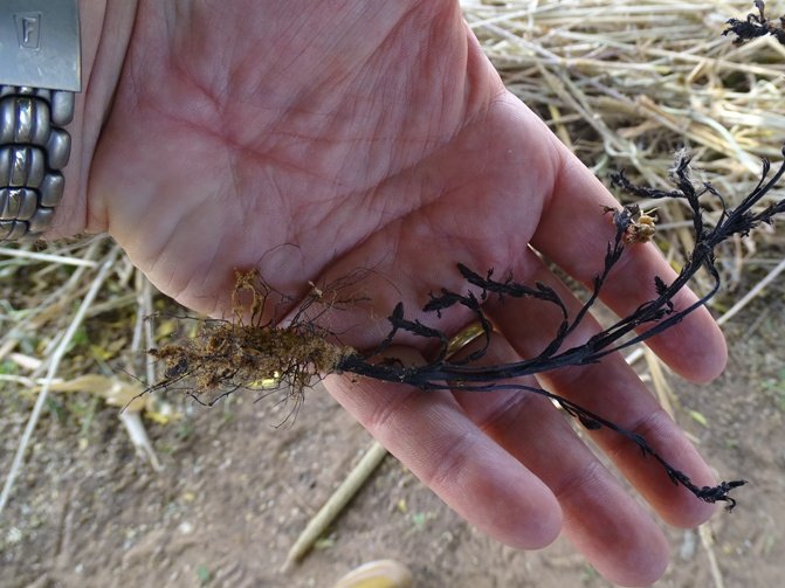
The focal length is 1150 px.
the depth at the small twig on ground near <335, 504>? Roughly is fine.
roughly 71cm
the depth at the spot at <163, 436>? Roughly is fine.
roughly 75cm
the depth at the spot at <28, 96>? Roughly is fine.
roughly 52cm
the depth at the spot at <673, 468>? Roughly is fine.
roughly 58cm
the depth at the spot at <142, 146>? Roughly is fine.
roughly 55cm
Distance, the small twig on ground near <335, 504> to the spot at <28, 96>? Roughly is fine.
roughly 32cm
